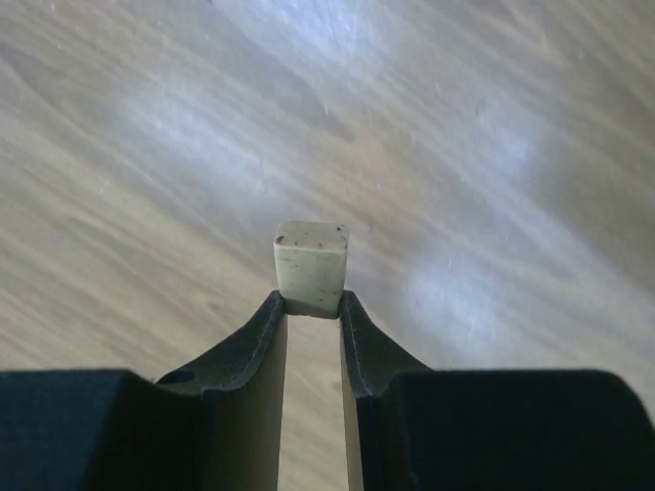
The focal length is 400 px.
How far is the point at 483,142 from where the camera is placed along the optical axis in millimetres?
191

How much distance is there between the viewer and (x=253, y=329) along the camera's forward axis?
0.350 feet

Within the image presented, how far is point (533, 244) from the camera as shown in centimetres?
20.4

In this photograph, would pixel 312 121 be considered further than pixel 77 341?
No

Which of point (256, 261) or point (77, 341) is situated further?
point (77, 341)

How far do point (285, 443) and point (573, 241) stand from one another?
0.22 metres

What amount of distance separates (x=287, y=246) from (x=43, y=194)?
198 millimetres

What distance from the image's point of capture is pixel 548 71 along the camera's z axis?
0.18 m

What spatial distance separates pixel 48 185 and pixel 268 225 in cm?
13.4

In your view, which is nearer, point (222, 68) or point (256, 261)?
point (222, 68)

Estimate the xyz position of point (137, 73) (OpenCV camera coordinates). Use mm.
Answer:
(-98, -89, 203)

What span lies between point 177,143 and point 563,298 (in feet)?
0.72

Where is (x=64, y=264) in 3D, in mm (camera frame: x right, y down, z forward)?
(-168, 11, 252)

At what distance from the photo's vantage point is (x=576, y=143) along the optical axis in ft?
0.61

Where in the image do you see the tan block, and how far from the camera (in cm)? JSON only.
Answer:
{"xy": [312, 265], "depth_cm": 12.3}

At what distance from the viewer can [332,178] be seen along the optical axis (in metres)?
0.21

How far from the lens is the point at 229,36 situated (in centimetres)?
19.1

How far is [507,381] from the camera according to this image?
33 millimetres
